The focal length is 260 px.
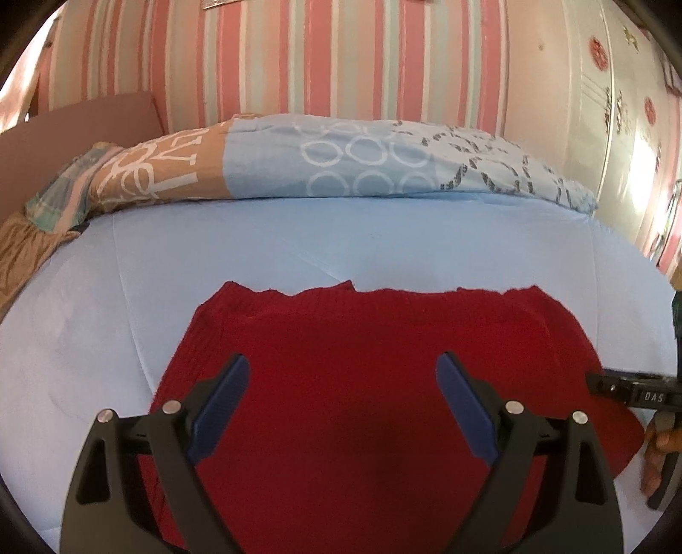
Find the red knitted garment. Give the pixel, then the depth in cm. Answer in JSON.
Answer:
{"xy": [362, 384], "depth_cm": 19.2}

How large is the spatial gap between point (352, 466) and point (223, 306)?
198mm

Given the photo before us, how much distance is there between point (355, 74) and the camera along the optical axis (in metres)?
1.128

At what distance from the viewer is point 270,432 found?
6.40 inches

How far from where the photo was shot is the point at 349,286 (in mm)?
290

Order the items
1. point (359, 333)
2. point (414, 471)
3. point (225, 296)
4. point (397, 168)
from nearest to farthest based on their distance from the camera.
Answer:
point (414, 471) → point (359, 333) → point (225, 296) → point (397, 168)

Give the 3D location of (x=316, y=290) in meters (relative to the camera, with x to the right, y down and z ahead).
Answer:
(-0.026, 0.011, 0.279)

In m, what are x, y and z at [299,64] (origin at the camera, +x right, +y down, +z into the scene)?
(-0.231, -1.195, 1.079)

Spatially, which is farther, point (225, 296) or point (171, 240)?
point (171, 240)

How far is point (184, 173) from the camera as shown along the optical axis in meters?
0.520

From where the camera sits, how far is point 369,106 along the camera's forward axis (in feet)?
4.091

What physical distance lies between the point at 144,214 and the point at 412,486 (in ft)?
2.575

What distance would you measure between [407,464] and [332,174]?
21.09 inches

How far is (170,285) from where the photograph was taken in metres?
0.307

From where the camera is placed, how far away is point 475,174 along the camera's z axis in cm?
54.5

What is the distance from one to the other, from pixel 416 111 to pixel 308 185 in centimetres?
116.1

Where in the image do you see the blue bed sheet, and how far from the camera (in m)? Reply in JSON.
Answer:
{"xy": [299, 239], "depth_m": 0.408}

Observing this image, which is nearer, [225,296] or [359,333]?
[359,333]

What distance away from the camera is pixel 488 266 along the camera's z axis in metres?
0.352
